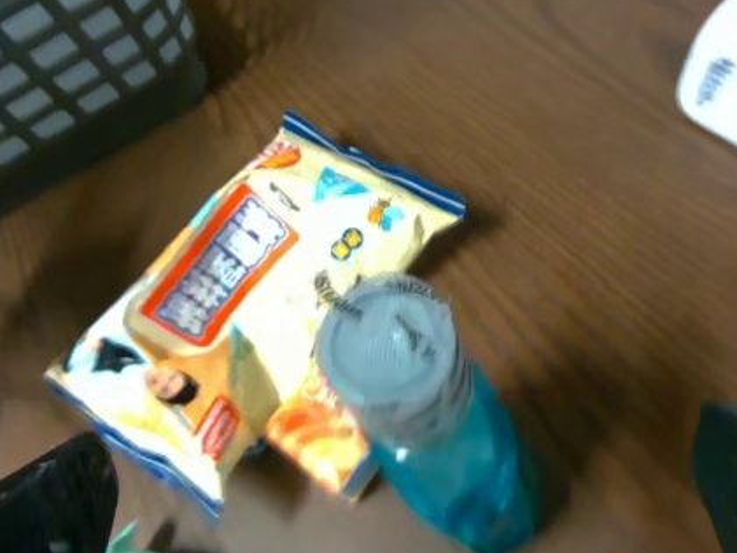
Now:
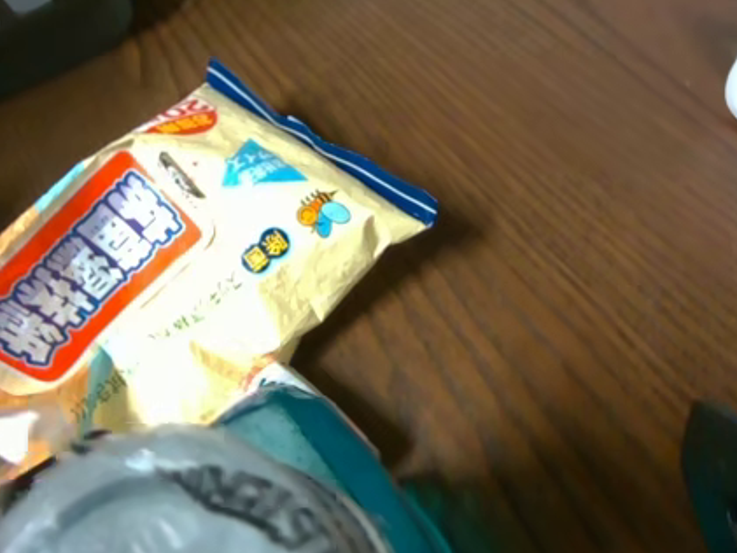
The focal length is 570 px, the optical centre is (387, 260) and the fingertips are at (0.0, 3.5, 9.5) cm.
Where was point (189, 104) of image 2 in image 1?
[278, 145]
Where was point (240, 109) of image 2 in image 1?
[314, 145]
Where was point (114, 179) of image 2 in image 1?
[238, 203]
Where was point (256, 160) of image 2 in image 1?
[334, 181]
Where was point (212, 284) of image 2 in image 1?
[310, 271]
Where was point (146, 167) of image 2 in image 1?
[259, 193]
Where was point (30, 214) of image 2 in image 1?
[187, 231]
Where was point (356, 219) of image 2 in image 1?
[408, 217]
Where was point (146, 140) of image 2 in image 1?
[257, 174]
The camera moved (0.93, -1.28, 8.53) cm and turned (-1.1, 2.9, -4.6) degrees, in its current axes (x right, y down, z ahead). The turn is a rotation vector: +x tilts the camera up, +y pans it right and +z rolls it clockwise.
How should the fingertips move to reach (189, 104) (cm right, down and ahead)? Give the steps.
In image 1: (278, 145)
Lens distortion: small
Corrected for the turn = (278, 145) rotated by (1.1, -2.9, 4.6) degrees = (257, 123)
Shift in x = 257 - 189 = 68 px
Pixels from centre = 257 - 387 = -130 px
Depth = (focal length × move right - pixels from centre × move ahead) / shift = (570 × 0.93 - (-130) × 8.53) / 68 = (530.1 - (-1108.9)) / 68 = 1639 / 68 = 24.1 cm
Right of the camera = (x - centre x) × depth / focal length = (189 - 387) × 24.1 / 570 = -8.4 cm
Down from the camera = (y - centre y) × depth / focal length = (104 - 260) × 24.1 / 570 = -6.6 cm
Offset = (right, down, depth) - fingertips = (-8.4, -6.6, 24.1) - (0.0, 3.5, 9.5) = (-8.4, -10.1, 14.6) cm
Between the fingers? no
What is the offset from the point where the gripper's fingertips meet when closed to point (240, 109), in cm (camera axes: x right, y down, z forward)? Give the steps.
In image 1: (314, 145)
Lens distortion: small
Corrected for the turn = (314, 145) rotated by (1.1, -2.9, 4.6) degrees = (294, 126)
Shift in x = 294 - 240 = 54 px
Pixels from centre = 294 - 387 = -93 px
Depth = (focal length × move right - pixels from centre × move ahead) / shift = (570 × 0.93 - (-93) × 8.53) / 54 = (530.1 - (-793.29)) / 54 = 1323.39 / 54 = 24.5 cm
Right of the camera = (x - centre x) × depth / focal length = (240 - 387) × 24.5 / 570 = -6.3 cm
Down from the camera = (y - centre y) × depth / focal length = (109 - 260) × 24.5 / 570 = -6.5 cm
Offset = (right, down, depth) - fingertips = (-6.3, -6.5, 24.5) - (0.0, 3.5, 9.5) = (-6.3, -10.0, 15.0) cm
Between the fingers? no
